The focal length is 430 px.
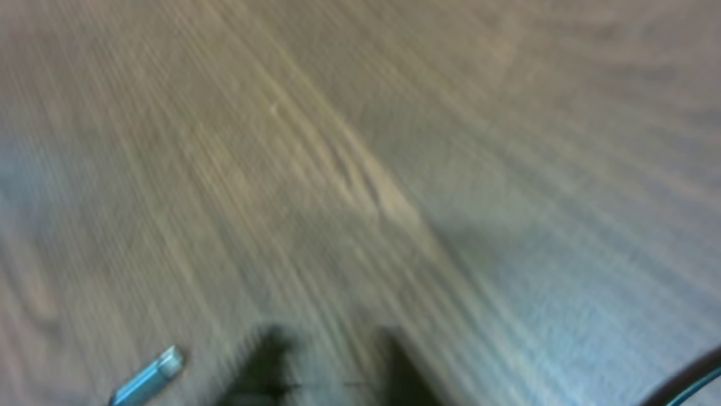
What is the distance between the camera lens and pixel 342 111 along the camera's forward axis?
0.20 metres

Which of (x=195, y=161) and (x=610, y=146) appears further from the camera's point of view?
(x=195, y=161)

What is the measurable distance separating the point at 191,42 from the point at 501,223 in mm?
184

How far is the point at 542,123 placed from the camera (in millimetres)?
183

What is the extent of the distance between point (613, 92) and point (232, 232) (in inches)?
6.87

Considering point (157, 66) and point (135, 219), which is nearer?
point (135, 219)

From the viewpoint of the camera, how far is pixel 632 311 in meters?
0.16

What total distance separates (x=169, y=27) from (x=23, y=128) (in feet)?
0.33

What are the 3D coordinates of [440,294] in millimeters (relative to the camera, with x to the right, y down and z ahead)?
(31, 36, 169)

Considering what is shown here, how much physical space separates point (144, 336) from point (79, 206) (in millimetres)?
77

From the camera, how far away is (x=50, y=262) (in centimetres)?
20.0

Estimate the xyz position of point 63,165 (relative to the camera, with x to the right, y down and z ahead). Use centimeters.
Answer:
(-15.6, -2.0, 21.5)

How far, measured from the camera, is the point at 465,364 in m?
0.16

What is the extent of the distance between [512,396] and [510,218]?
0.214 feet

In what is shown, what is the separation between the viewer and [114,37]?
237 mm

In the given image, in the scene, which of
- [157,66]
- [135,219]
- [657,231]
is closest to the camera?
[657,231]

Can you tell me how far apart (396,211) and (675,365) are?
11.0 cm

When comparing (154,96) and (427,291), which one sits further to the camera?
(154,96)

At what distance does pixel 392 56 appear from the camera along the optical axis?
20.4 centimetres

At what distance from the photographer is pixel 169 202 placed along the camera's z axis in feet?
0.66

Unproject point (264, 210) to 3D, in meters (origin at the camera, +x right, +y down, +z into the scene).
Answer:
(-0.043, 0.003, 0.191)

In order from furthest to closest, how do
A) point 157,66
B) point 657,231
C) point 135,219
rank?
point 157,66 → point 135,219 → point 657,231

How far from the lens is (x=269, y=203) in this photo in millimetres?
191
